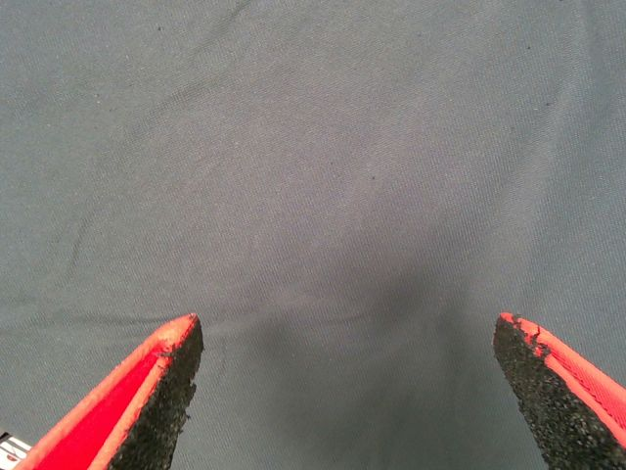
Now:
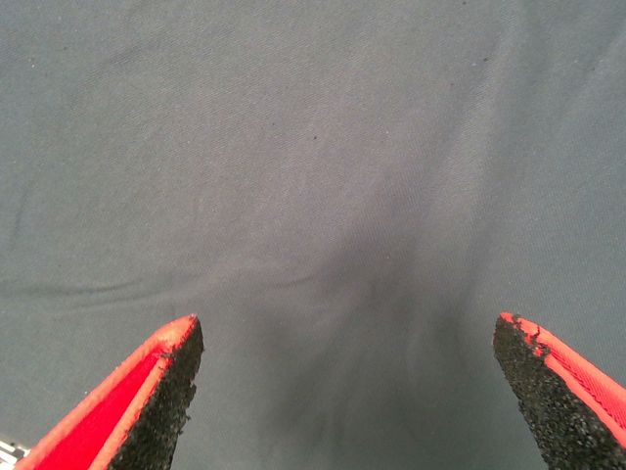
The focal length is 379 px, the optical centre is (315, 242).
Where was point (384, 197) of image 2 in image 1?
[440, 238]
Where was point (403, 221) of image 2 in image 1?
[458, 263]
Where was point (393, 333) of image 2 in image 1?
[443, 373]
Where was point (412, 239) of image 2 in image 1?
[466, 281]
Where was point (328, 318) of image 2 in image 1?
[378, 356]
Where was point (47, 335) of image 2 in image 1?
[98, 363]
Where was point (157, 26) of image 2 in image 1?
[221, 65]
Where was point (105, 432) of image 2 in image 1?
on the gripper
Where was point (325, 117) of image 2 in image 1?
[384, 158]
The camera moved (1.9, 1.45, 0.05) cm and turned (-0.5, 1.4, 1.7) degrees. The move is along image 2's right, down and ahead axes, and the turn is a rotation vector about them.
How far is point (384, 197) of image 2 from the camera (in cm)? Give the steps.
In image 1: (440, 238)
Lens distortion: small
Without the rotation = (440, 238) rotated by (0.5, -1.4, -1.7) degrees = (430, 231)
Parallax in x = 430 − 384 = 46 px
Pixels from centre = 430 − 315 = 115 px
Depth = (focal length × move right − pixels from centre × move ahead) / parallax = (379 × 1.9 − 115 × 0.05) / 46 = (720.1 − 5.75) / 46 = 714.35 / 46 = 15.5 cm
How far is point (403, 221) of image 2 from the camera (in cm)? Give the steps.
In image 1: (458, 263)
Lens distortion: small
Without the rotation = (458, 263) rotated by (0.5, -1.4, -1.7) degrees = (448, 255)
Parallax in x = 448 − 403 = 45 px
Pixels from centre = 448 − 315 = 133 px
Depth = (focal length × move right − pixels from centre × move ahead) / parallax = (379 × 1.9 − 133 × 0.05) / 45 = (720.1 − 6.65) / 45 = 713.45 / 45 = 15.9 cm
